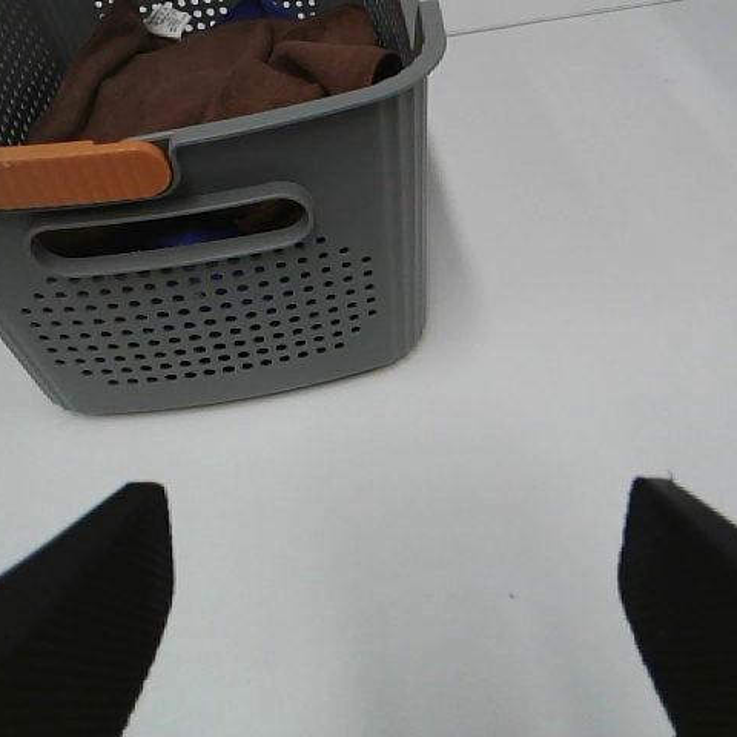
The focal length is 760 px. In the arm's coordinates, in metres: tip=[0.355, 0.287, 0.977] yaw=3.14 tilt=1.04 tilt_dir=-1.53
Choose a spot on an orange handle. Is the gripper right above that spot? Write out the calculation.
Orange handle: pixel (37, 172)
Where the gripper would land: below the picture
Error right in the picture ≈ -0.138 m
Error up in the picture ≈ 0.178 m
Picture right, in the arm's axes = (cos(yaw), sin(yaw)) = (cos(3.14), sin(3.14)) = (-1.000, 0.002)
Picture up, in the arm's axes = (-sin(yaw), cos(yaw)) = (-0.002, -1.000)
Move = error right · picture right + error up · picture up = -0.138 · (-1.000, 0.002) + 0.178 · (-0.002, -1.000) = (0.138, -0.178) m
Goal = tip + move = (0.355, 0.287) + (0.138, -0.178) = (0.493, 0.109) m
Length of the move = √(0.138² + (-0.178)²) = 0.225 m
Lined up (within 0.02 m)? 0.225 ≥ 0.02, so no
